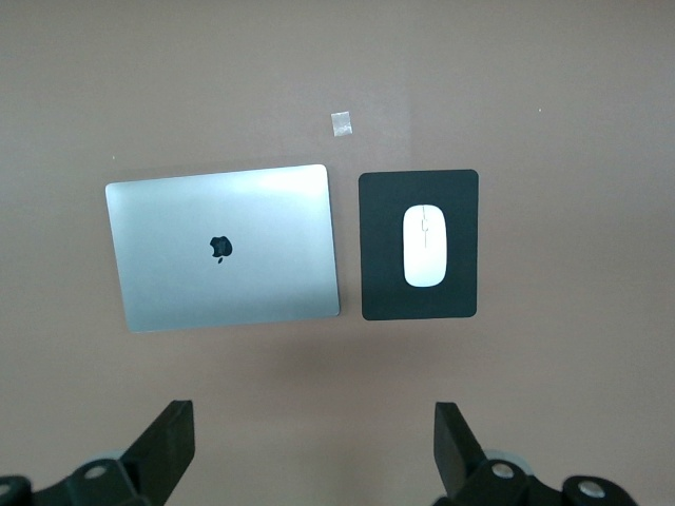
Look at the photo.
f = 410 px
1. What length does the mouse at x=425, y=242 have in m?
0.115
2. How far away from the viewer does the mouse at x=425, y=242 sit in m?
0.566
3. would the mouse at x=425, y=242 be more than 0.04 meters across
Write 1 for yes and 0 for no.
1
